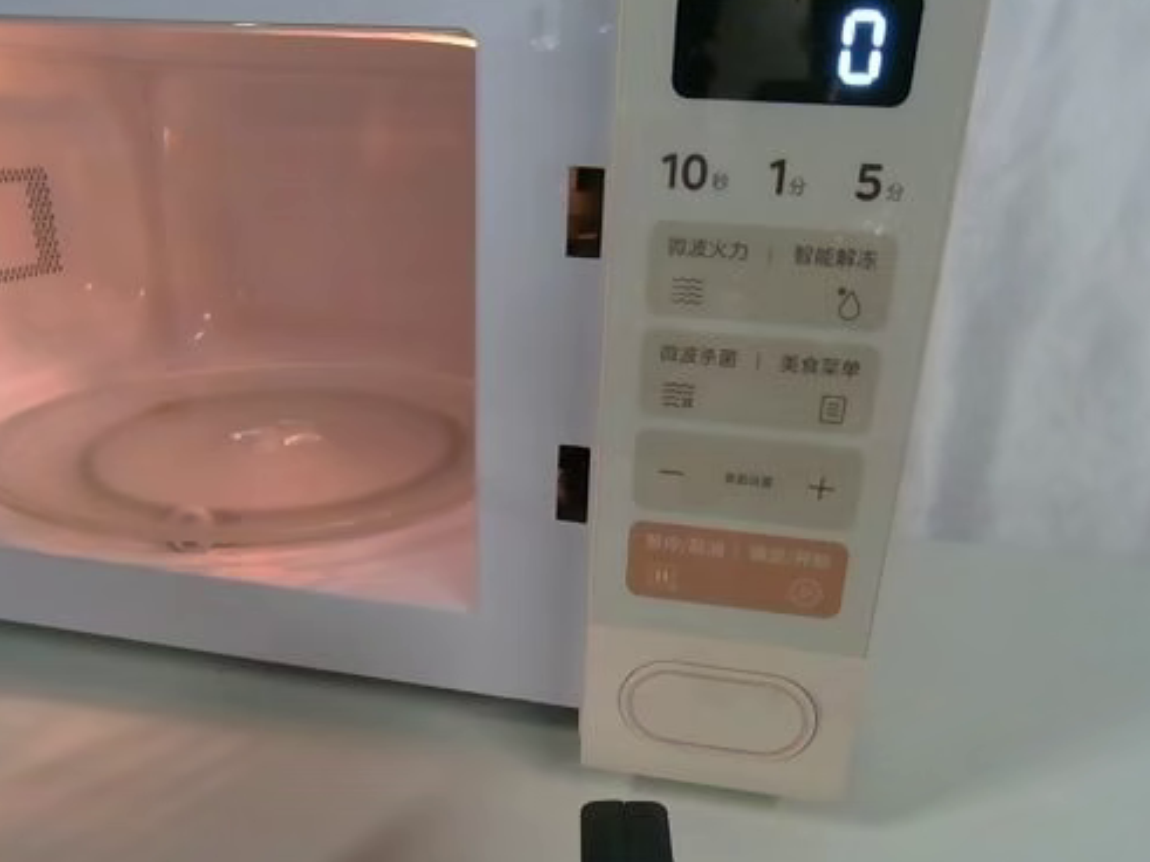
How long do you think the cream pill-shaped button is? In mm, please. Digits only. 58
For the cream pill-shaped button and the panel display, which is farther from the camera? cream pill-shaped button
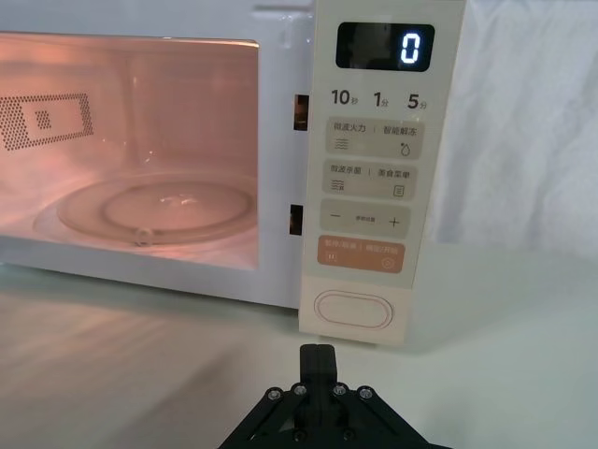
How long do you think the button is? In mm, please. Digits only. 57
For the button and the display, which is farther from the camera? button
